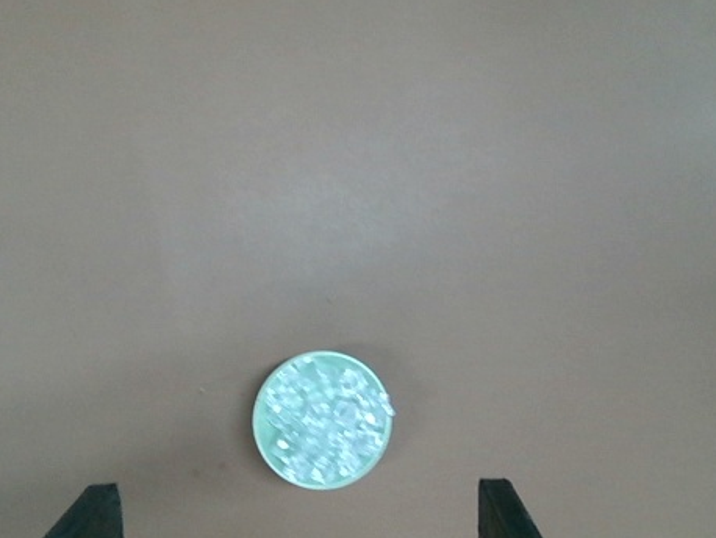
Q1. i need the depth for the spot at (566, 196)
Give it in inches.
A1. 27.2 inches

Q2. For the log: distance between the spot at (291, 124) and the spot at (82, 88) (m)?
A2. 0.214 meters

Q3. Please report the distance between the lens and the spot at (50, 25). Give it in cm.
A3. 59.5 centimeters

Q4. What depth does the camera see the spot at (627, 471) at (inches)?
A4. 27.7 inches

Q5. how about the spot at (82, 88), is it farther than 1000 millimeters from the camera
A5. No

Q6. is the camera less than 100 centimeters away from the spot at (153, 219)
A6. Yes

